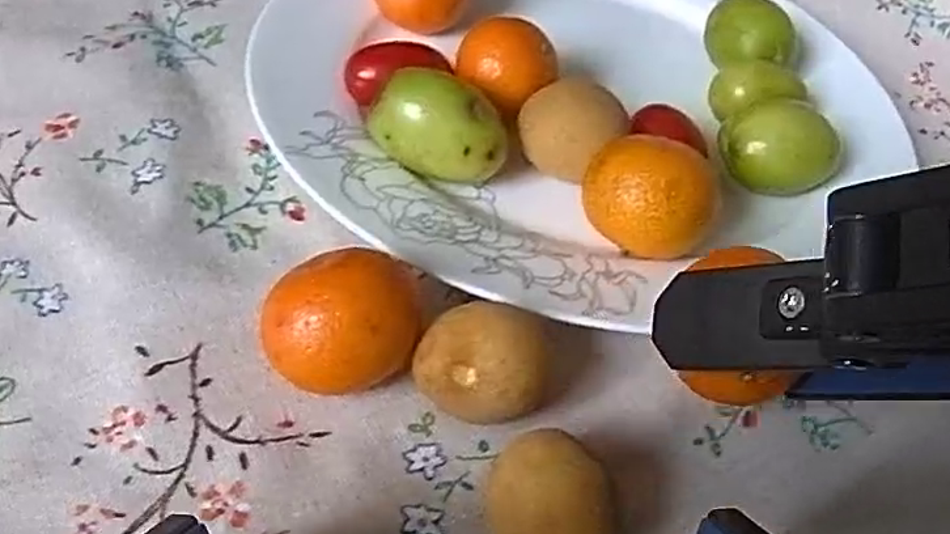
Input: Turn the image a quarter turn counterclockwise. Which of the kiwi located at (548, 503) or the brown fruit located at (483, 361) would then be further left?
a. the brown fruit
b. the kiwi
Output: a.
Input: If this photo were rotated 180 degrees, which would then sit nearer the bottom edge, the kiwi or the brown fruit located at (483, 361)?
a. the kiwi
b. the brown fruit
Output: b.
